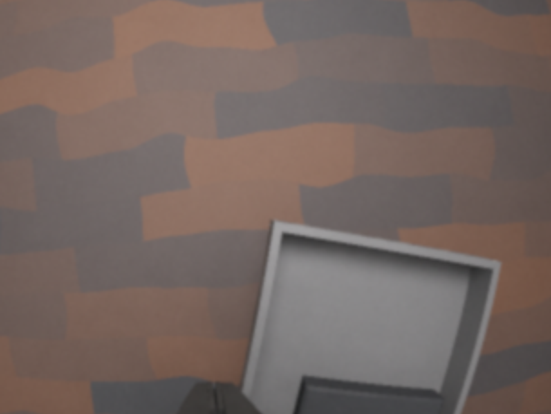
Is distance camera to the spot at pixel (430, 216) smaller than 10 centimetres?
No

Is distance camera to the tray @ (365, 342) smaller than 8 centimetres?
No

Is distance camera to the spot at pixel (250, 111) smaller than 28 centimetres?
Yes

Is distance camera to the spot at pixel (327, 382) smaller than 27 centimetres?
Yes

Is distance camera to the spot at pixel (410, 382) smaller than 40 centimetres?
Yes

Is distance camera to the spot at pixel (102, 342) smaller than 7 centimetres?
No

